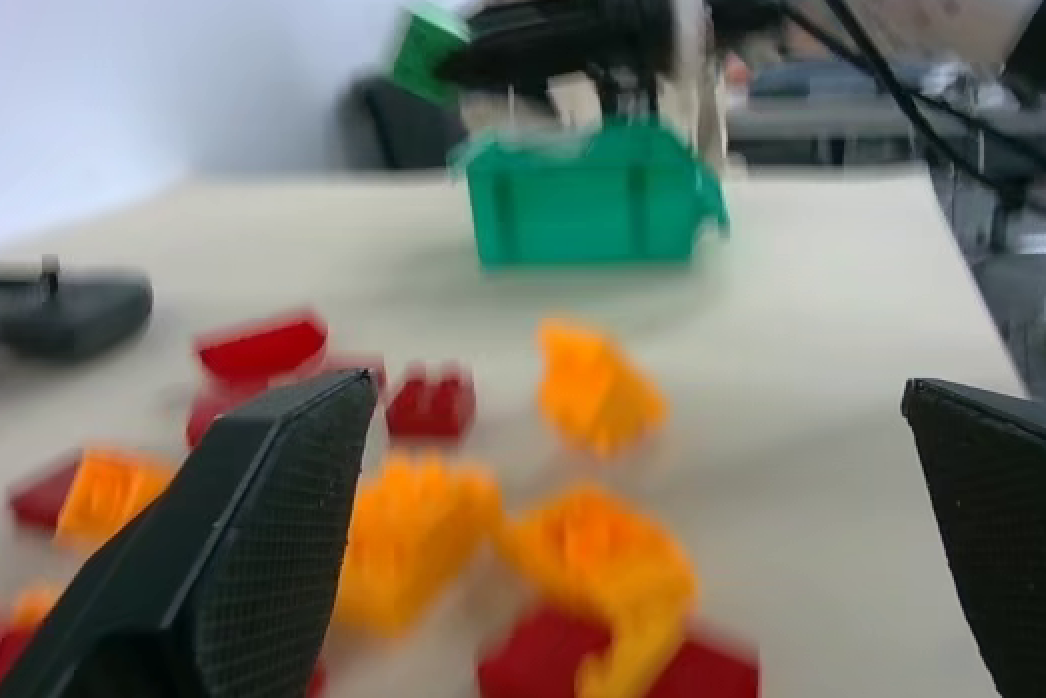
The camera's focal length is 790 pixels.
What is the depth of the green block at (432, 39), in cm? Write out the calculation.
Actual size ≈ 3.8 cm
Opposite edges: (420, 94), (440, 8)
Apparent size = √((440 - 420)² + (94 - 8)²) = 88 px
Distance from the camera = focal length · actual size / apparent size = 790 · 3.8 / 88 = 34.1 cm
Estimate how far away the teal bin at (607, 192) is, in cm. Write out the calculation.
Actual size ≈ 16.6 cm
Opposite edges: (470, 197), (720, 188)
Apparent size = √((720 - 470)² + (197 - 188)²) = 250 px
Distance from the camera = focal length · actual size / apparent size = 790 · 16.6 / 250 = 52.5 cm
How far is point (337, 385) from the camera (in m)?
0.090
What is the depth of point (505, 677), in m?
0.193
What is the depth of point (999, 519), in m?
0.080
